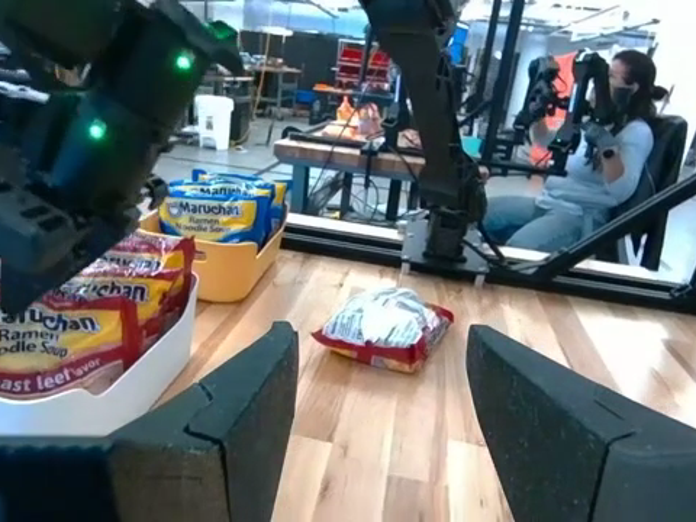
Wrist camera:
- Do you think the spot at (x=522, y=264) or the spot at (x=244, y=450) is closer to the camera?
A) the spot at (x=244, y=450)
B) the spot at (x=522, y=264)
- A)
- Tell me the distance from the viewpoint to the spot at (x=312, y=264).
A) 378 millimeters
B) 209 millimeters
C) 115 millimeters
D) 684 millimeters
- D)
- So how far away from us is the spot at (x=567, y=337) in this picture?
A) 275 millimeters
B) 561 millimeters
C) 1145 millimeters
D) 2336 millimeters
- B)
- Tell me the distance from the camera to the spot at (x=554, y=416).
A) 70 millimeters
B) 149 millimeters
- A)
